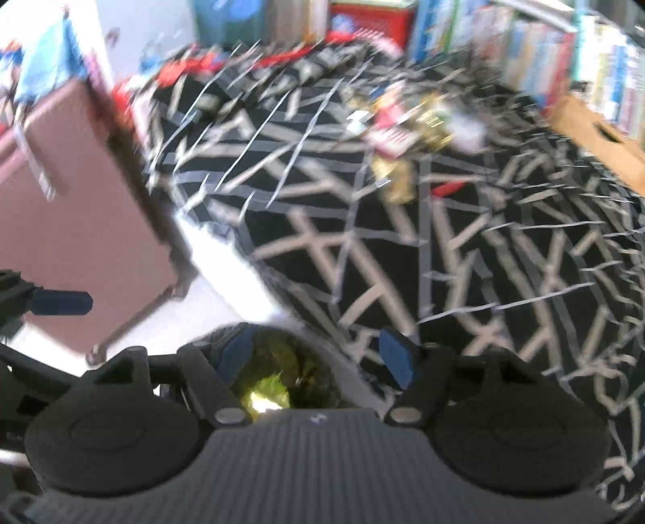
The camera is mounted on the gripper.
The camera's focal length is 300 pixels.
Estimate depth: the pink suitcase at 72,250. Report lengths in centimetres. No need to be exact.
56 cm

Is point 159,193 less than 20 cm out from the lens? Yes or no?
no

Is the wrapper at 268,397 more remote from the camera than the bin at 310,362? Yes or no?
yes

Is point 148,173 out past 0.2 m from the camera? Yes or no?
yes

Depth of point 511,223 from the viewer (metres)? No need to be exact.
0.28 m

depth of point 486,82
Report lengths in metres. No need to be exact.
0.48 m

